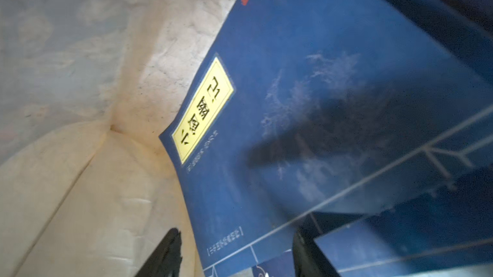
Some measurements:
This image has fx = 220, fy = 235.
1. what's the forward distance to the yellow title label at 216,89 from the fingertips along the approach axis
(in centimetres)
7.6 cm from the fingertips.
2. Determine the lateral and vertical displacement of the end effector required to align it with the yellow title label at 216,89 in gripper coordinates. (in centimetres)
It's 1.5 cm left and 3.7 cm up.
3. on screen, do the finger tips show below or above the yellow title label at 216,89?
The finger tips appear below the yellow title label at 216,89 in the frame.
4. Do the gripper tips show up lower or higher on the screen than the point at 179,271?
In the picture, the gripper tips appear higher than the point at 179,271.
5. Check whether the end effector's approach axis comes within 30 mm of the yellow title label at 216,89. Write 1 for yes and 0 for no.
0
